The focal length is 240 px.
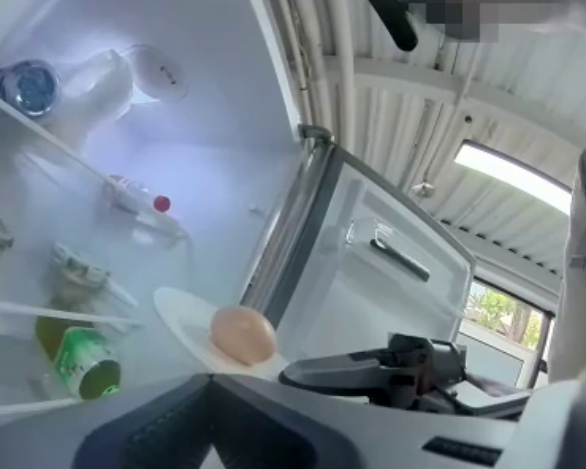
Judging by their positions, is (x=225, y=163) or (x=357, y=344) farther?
(x=225, y=163)

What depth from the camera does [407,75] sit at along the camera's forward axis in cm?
156.1

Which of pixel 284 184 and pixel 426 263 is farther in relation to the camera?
pixel 426 263

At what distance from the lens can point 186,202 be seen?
18.34 inches

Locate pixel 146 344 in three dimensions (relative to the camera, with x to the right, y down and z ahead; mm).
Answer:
(-267, 212, 363)

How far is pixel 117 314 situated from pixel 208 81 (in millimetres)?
479

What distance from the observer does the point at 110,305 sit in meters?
0.393

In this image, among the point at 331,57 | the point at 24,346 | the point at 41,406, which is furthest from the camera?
the point at 331,57

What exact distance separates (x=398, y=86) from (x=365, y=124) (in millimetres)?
619

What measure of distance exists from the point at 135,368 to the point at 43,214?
398 millimetres

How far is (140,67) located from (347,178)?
40.4cm

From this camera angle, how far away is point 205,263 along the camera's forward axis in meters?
0.410

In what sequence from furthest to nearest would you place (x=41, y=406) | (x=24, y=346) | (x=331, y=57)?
(x=331, y=57) > (x=24, y=346) > (x=41, y=406)

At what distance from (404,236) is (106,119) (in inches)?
23.53

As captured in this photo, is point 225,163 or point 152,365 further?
point 225,163

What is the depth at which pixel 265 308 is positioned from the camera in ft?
1.208

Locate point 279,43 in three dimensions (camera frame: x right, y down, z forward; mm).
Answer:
(-1, -259, 290)

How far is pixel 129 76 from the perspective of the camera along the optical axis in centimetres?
28.9

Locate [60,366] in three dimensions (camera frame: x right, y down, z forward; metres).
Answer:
(-0.394, 0.238, 0.250)

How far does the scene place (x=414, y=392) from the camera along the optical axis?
0.595 feet

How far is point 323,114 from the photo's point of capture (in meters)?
1.849

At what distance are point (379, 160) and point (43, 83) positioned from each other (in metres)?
2.808

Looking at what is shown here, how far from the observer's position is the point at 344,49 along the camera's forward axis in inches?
51.15
